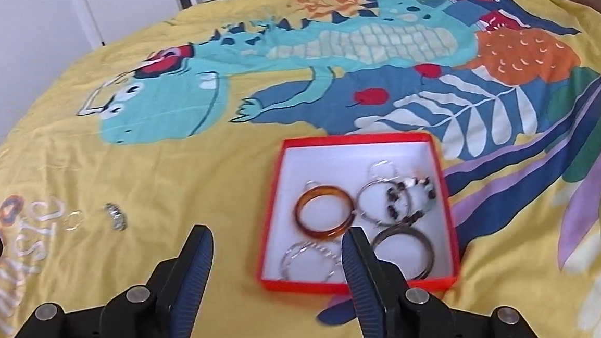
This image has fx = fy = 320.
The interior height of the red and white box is 3 cm.
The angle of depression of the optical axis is 46°.
